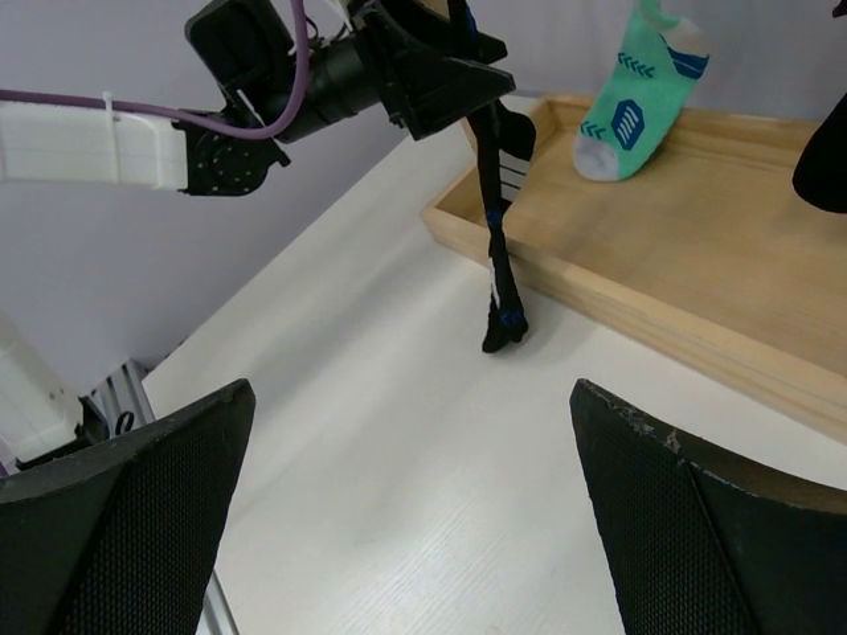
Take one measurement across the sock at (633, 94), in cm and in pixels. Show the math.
Real size ≈ 8.1 cm
Edge pixels: (607, 83), (678, 113)
Size in pixels = √((678 − 607)² + (113 − 83)²) = 77 px
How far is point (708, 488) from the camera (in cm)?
8.1
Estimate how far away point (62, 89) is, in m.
0.65
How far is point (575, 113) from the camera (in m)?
0.63
